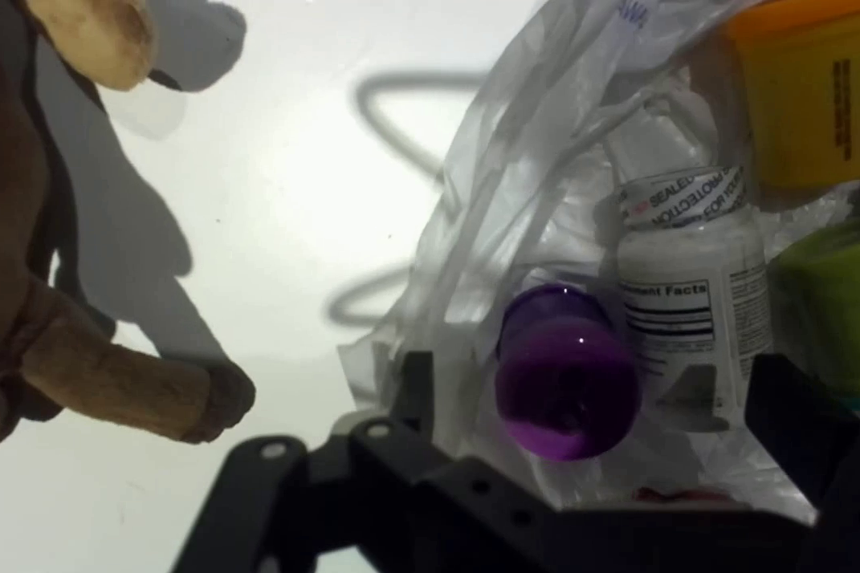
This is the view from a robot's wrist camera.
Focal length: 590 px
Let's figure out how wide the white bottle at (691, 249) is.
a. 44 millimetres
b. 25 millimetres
a
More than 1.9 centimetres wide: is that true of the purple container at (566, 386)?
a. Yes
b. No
a
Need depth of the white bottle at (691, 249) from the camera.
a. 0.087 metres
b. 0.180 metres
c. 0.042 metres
b
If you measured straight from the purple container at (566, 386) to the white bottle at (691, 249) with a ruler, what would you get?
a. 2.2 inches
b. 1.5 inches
a
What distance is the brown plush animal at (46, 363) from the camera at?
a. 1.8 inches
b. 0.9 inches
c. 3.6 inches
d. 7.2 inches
d
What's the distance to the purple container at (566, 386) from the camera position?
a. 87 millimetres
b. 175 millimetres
b
